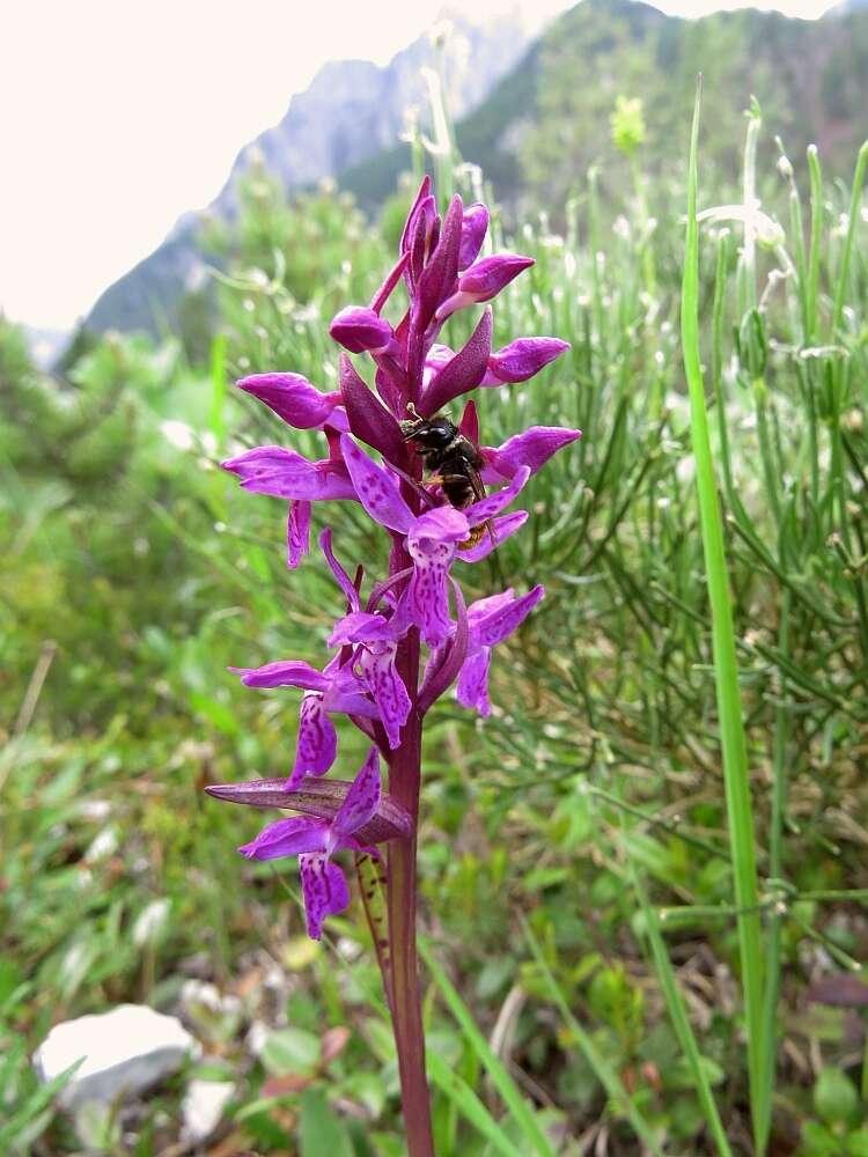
<question>Is the slender green stalk seen at (722, 655) located more distant from the camera compared to the spot at pixel (612, 312)? Reply YES or NO.</question>
<answer>NO.</answer>
<question>From this vantage point, how far off is the orchid stem seen at (406, 922)? Answer in centimeters.</question>
<answer>21.2 centimetres.</answer>
<question>How far back from the lens is the purple orchid flower seen at (428, 533)? Answer in centimeters.</question>
<answer>19.9 centimetres.</answer>
<question>Which is farther from the spot the photo was taken from, the spot at pixel (401, 944) or the spot at pixel (851, 346)?</question>
<answer>The spot at pixel (851, 346).</answer>
<question>Work out how far the spot at pixel (436, 234) is from the camera's viewpoint. Answer in centimeters.</question>
<answer>21.4 centimetres.</answer>
<question>Give me the direct distance from the orchid stem seen at (406, 922) to the purple orchid flower seen at (428, 533). Answer in centimeters.</question>
<answer>6.2 centimetres.</answer>
